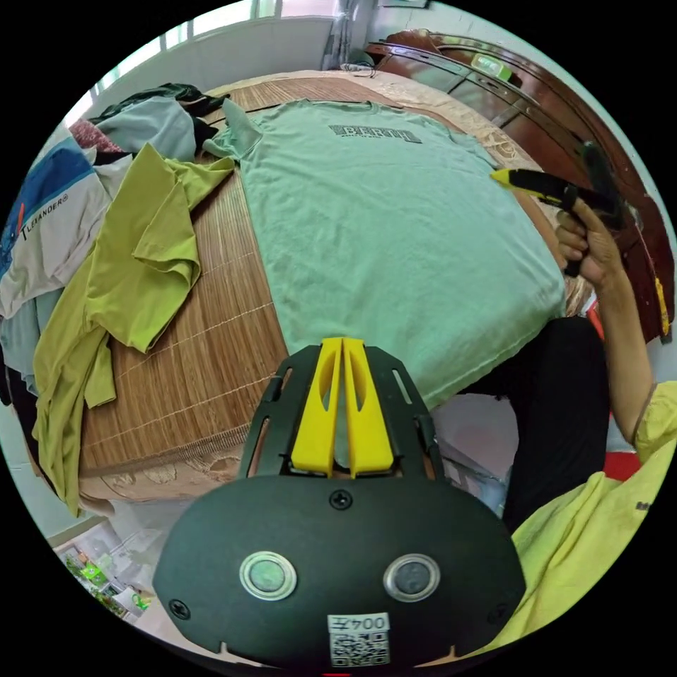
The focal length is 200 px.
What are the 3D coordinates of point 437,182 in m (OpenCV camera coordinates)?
(0.174, -0.278, 0.263)

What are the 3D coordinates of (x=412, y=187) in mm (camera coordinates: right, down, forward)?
(119, -246, 256)

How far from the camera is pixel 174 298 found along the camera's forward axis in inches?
9.01

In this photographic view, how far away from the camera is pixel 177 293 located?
23.1 centimetres

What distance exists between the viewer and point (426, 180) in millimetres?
262

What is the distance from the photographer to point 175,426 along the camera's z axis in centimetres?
19.6

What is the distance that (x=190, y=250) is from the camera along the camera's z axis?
0.24 m

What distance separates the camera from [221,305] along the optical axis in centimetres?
23.3

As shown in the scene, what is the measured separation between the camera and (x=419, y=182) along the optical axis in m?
0.26

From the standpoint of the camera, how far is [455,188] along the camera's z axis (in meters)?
0.26

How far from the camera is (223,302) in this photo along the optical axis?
0.766 feet

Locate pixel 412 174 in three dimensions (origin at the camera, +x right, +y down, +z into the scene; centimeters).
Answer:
(12.7, -28.7, 26.3)
